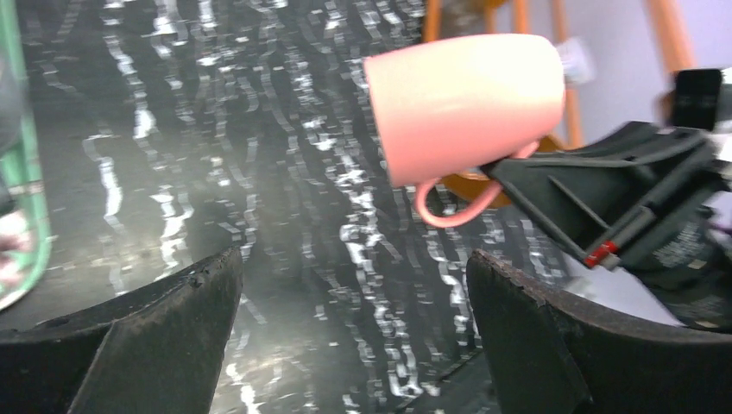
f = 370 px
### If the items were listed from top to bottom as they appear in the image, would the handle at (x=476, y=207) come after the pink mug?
yes

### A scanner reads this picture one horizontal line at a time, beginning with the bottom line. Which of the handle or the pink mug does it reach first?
the handle

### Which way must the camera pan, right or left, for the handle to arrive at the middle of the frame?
right

